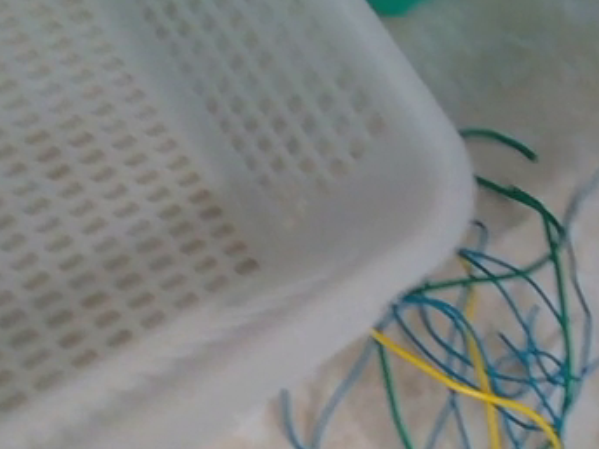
depth of the surface at (366,56)
A: 0.24 m B: 0.38 m
Answer: A
Estimate how far from the lens the surface at (443,415) is.
A: 0.65 m B: 0.44 m C: 0.30 m D: 0.21 m
Answer: C
For this image, determine the depth of the surface at (98,286).
A: 0.28 m B: 0.52 m
Answer: A
Tell me the distance between the camera and the surface at (429,328).
A: 0.15 m B: 0.07 m C: 0.32 m D: 0.66 m
Answer: C
